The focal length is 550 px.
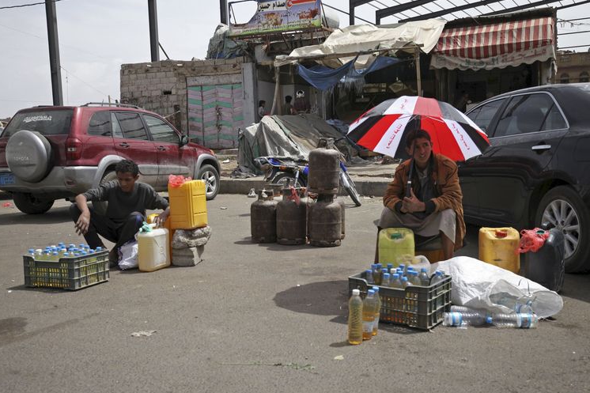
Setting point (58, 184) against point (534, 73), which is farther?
point (534, 73)

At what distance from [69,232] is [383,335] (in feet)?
21.1

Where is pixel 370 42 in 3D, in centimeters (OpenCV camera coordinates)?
(233, -475, 1704)

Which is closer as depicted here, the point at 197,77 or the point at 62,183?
the point at 62,183

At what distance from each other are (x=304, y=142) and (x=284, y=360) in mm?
13052

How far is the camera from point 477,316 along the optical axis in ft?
13.4

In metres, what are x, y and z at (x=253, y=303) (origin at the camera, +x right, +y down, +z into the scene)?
(-0.35, 0.91, 4.73)

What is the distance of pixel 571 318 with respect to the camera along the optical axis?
4196mm

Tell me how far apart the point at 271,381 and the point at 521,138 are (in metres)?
4.09

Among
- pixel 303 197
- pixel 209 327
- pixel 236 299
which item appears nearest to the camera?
pixel 209 327

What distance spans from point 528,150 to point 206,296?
11.6 ft

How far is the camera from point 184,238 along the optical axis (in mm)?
6197

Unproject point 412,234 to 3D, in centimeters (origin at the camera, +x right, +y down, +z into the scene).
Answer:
(100, 32, 472)

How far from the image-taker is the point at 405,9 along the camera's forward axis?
33.1 metres

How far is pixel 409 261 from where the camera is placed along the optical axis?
456 centimetres

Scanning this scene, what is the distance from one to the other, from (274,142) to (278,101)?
151 inches

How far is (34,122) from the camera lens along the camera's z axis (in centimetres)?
980

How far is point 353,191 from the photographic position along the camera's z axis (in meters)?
10.6

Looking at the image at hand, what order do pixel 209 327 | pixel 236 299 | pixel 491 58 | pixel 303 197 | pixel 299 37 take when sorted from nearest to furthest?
pixel 209 327 < pixel 236 299 < pixel 303 197 < pixel 491 58 < pixel 299 37

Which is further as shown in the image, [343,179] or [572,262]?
[343,179]

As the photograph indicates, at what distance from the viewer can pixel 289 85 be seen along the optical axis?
73.1 ft

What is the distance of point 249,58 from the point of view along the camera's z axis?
832 inches

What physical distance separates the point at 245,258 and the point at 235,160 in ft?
43.6
